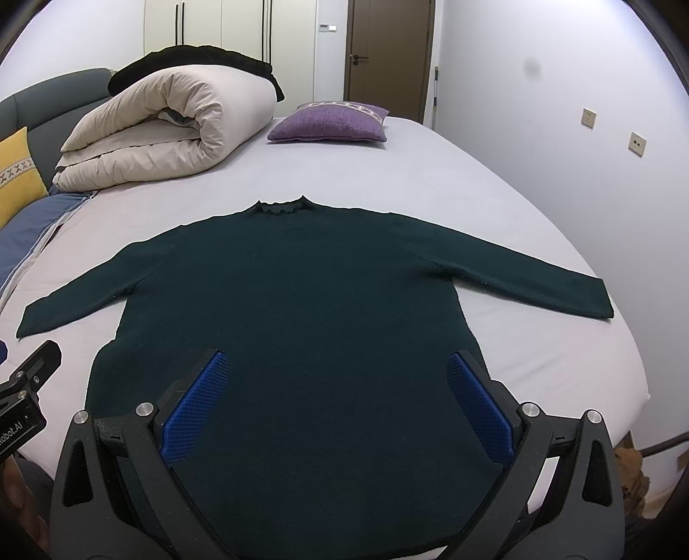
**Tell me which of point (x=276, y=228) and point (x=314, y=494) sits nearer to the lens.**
point (x=314, y=494)

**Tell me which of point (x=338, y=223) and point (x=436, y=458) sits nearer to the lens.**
point (x=436, y=458)

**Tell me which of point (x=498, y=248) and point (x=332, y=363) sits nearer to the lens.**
point (x=332, y=363)

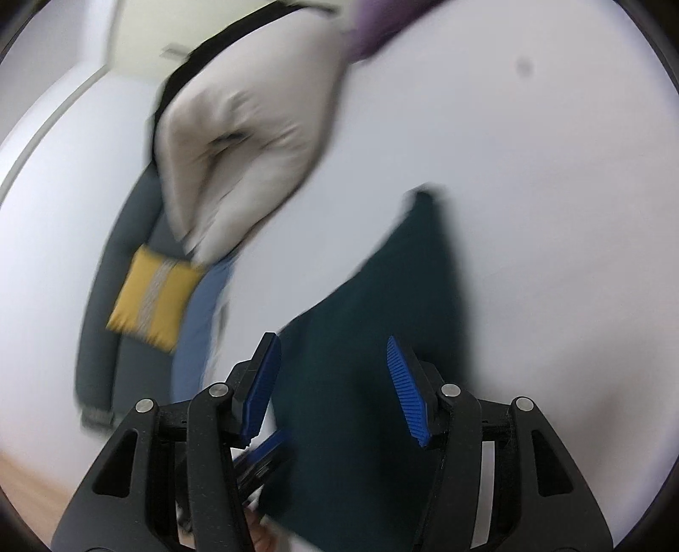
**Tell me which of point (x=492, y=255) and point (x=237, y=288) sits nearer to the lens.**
point (x=492, y=255)

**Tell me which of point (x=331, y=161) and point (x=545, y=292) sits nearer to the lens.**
point (x=545, y=292)

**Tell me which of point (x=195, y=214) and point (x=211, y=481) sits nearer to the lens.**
point (x=211, y=481)

